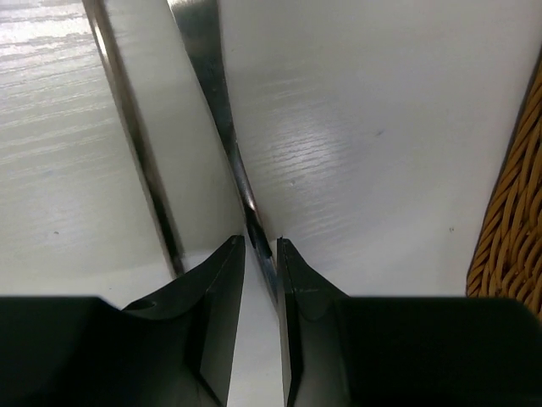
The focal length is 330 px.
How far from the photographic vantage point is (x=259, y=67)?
11.6 cm

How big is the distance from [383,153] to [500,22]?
68mm

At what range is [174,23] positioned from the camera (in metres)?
0.102

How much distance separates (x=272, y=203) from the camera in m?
0.146

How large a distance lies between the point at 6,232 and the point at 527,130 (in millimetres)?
226

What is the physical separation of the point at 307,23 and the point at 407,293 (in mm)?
169

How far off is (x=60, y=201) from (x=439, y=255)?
0.197 m

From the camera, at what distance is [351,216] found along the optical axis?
163mm

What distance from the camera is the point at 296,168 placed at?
0.141 meters

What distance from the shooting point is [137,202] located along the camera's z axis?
0.128 m

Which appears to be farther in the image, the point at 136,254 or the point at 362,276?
the point at 362,276

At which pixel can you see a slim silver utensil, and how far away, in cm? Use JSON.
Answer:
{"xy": [222, 110], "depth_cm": 11.9}

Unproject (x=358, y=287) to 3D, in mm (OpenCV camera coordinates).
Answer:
(51, 46, 192)

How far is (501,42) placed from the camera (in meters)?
0.138

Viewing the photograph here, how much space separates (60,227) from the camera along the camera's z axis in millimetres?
124

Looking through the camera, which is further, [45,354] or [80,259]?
[80,259]

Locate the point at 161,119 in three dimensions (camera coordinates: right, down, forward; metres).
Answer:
(-0.038, -0.030, 0.115)

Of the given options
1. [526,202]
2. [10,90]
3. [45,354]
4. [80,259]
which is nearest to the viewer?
[45,354]
